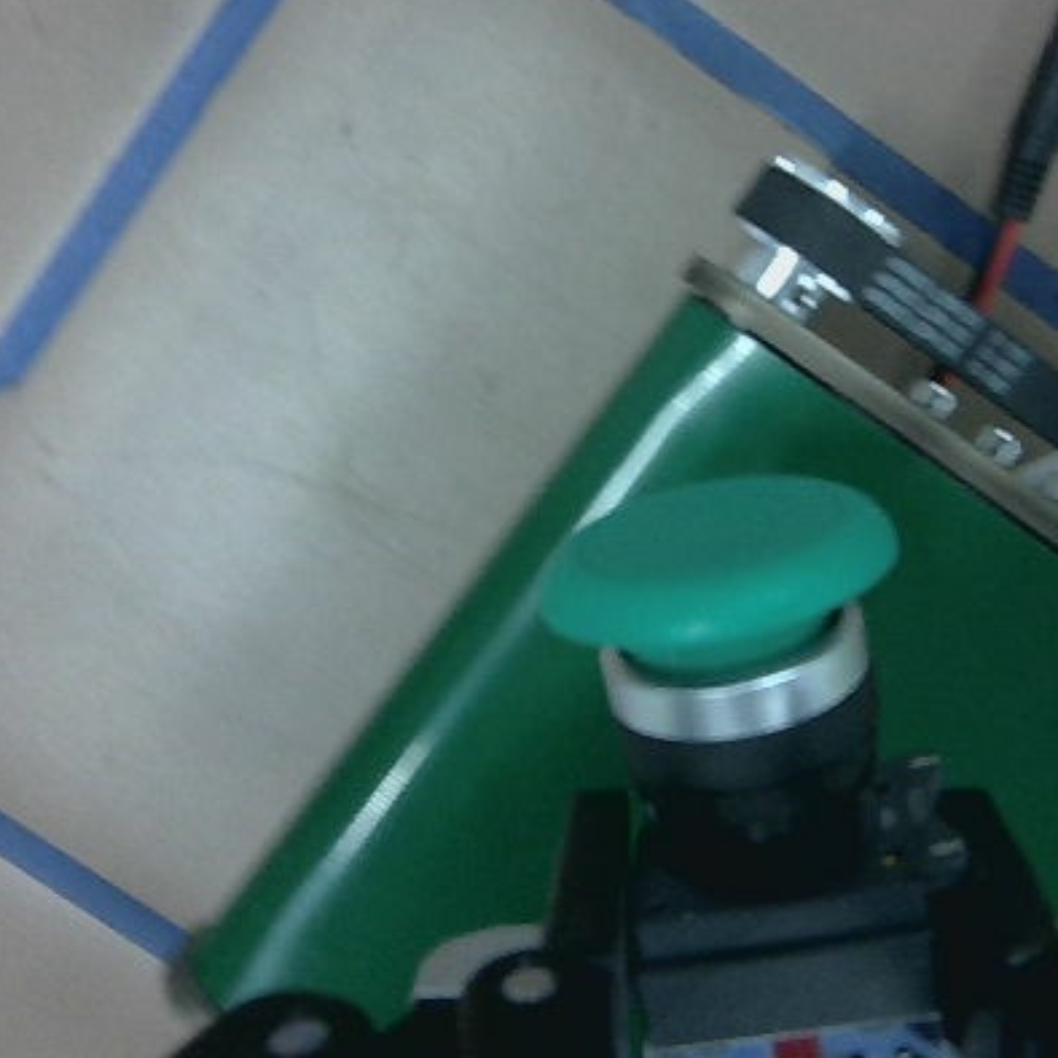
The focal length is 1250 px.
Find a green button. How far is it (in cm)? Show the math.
Location: (715, 575)
Endpoints: (544, 613), (895, 543)
Size in pixels = sqrt((895 - 544)**2 + (613 - 543)**2) = 358 px
Physical size ~ 4.0 cm
Distance from the camera = focal length * physical size / size in pixels = 1250 * 4.0 / 358 = 14.0 cm
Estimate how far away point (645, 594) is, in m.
0.13
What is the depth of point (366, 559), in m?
0.28
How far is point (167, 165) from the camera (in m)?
0.27
